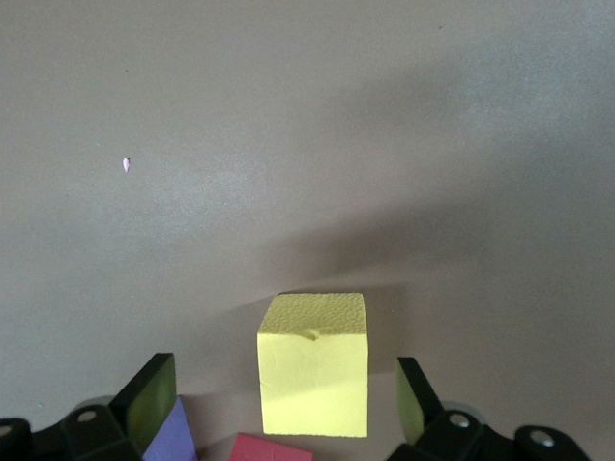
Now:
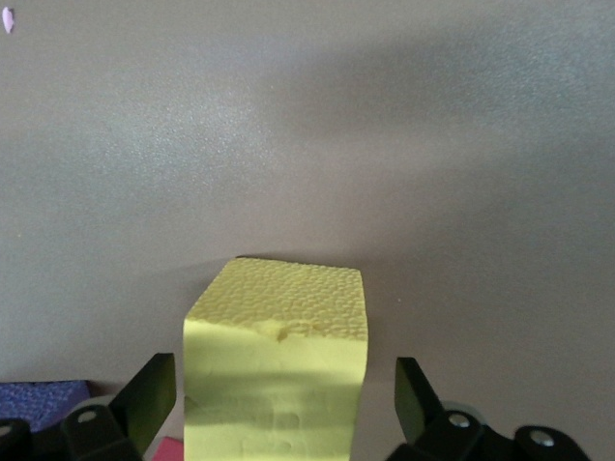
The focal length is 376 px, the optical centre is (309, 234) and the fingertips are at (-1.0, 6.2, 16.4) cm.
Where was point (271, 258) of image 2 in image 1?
[301, 292]
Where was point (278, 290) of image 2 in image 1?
[309, 311]
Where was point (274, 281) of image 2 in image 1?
[306, 306]
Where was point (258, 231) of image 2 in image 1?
[291, 274]
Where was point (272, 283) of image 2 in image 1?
[305, 308]
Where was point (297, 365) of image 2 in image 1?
[326, 357]
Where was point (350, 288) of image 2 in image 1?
[356, 305]
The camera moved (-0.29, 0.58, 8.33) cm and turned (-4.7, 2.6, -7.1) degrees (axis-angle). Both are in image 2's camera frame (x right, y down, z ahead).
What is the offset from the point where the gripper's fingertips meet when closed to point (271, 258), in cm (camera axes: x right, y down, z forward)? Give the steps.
Match in image 1: (301, 292)
Lens distortion: small
Corrected for the turn = (301, 292) rotated by (4.7, -2.6, 7.1) degrees = (279, 258)
Shift in x = 279 - 271 = 8 px, too small to triangulate
Estimated depth: about 17.3 cm
Right of the camera = (x - centre x) * depth / focal length = (271 - 309) * 17.3 / 376 = -1.7 cm
Down from the camera = (y - centre y) * depth / focal length = (258 - 234) * 17.3 / 376 = 1.1 cm
From the fingertips = (right, down, depth) - fingertips = (-1.7, 1.1, 17.3) - (-1.0, 6.2, 16.4) = (-0.7, -5.1, 0.9) cm
Between the fingers? no
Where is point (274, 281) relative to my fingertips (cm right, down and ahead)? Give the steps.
Match in image 1: (306, 306)
Lens distortion: small
Corrected for the turn = (306, 306) rotated by (4.7, -2.6, 7.1) degrees = (282, 273)
Shift in x = 282 - 274 = 8 px, too small to triangulate
Estimated depth: about 15.1 cm
Right of the camera = (x - centre x) * depth / focal length = (274 - 309) * 15.1 / 376 = -1.4 cm
Down from the camera = (y - centre y) * depth / focal length = (281 - 234) * 15.1 / 376 = 1.9 cm
From the fingertips = (right, down, depth) - fingertips = (-1.4, 1.9, 15.1) - (-1.0, 6.2, 16.4) = (-0.4, -4.3, -1.3) cm
Between the fingers? no
